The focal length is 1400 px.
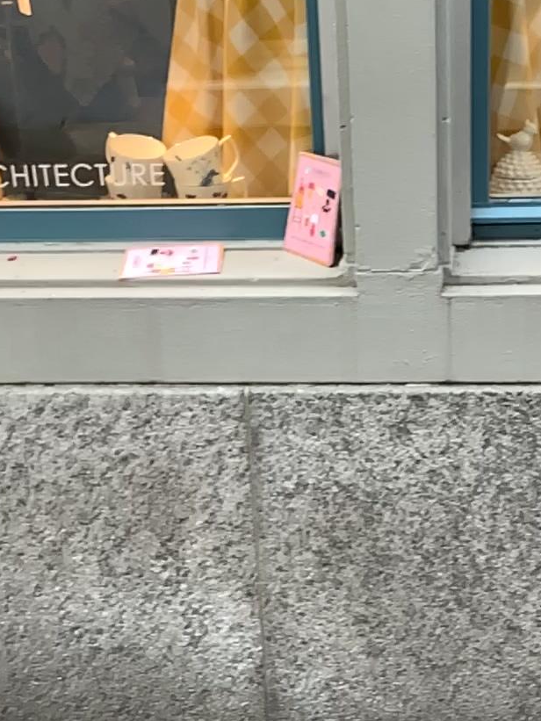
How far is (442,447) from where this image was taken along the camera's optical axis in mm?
2033

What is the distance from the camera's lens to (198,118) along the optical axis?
248 centimetres

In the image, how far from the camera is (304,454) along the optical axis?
2068 mm

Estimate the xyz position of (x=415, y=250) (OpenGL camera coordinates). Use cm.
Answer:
(21, 16, -197)

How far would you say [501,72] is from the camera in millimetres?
2244

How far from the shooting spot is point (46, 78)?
3790 millimetres

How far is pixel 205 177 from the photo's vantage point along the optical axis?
2.36 meters

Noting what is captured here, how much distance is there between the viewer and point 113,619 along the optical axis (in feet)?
7.27

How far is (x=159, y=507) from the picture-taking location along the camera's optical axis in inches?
84.0

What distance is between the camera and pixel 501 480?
204cm

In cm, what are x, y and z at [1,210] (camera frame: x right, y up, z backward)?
(-43, 24, -226)
